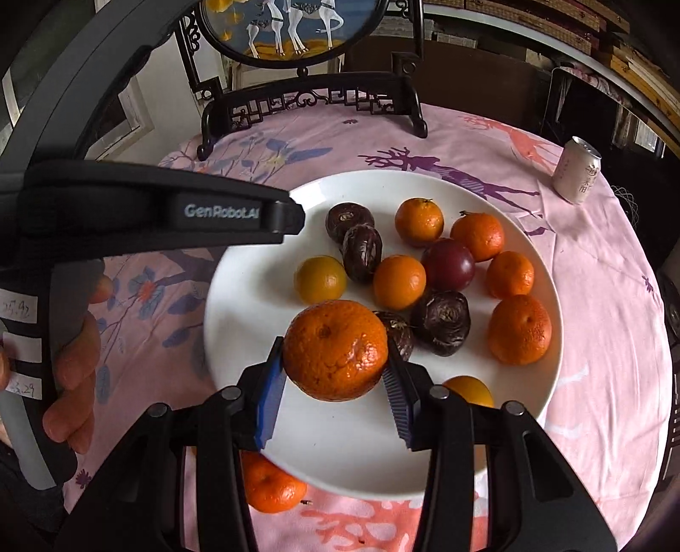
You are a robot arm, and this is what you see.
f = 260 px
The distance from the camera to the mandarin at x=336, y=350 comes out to 10cm.
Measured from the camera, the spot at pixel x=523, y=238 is 17cm away.
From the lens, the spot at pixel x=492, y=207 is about 20cm away.
